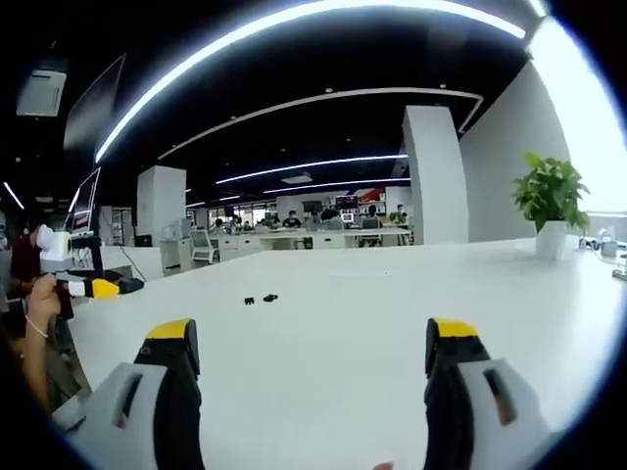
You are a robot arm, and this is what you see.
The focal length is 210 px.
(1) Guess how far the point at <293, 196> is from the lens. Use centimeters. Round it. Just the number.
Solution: 493
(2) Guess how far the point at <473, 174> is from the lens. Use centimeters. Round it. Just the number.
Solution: 259
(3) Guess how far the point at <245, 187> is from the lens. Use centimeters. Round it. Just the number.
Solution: 497
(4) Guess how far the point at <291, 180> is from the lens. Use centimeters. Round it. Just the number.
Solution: 491
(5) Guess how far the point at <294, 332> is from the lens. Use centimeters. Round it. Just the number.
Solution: 28
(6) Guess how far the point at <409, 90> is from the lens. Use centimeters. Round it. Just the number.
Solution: 214
